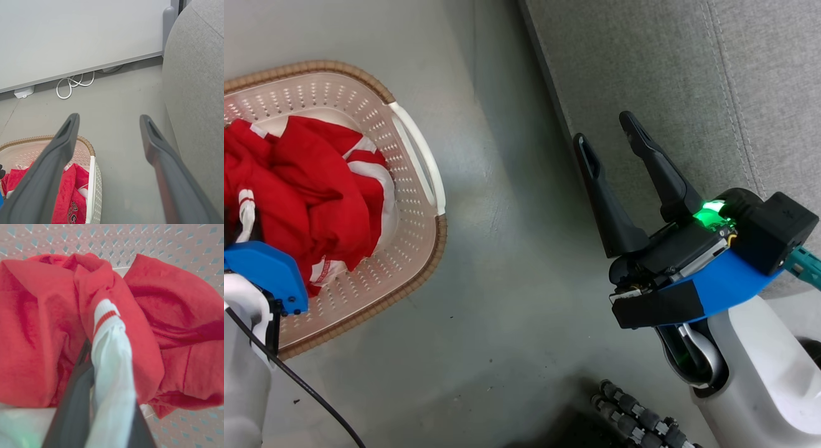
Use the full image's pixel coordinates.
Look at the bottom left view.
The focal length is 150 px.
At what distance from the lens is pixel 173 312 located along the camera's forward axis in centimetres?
11.6

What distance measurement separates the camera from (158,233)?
14.4 centimetres

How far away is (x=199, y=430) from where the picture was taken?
0.494 ft

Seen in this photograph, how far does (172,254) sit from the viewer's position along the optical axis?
16.5cm

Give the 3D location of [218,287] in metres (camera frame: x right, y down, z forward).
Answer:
(0.110, -0.050, 0.159)

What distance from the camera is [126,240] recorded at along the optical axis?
14.8cm

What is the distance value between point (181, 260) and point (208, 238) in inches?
1.27

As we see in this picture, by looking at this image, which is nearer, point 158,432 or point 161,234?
point 161,234

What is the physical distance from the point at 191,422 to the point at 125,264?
0.19 metres

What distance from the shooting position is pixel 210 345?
106 millimetres

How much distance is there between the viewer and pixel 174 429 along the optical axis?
0.16 metres

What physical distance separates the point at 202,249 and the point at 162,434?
7.51 inches

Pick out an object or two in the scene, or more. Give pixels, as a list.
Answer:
- cuff (106, 326)

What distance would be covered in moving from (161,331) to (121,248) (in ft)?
0.32

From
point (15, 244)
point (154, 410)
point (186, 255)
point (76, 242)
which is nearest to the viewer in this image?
point (15, 244)

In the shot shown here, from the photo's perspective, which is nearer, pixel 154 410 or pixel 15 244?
pixel 15 244

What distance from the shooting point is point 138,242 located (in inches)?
5.98

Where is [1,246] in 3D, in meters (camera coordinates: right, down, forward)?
(-0.085, -0.068, 0.106)
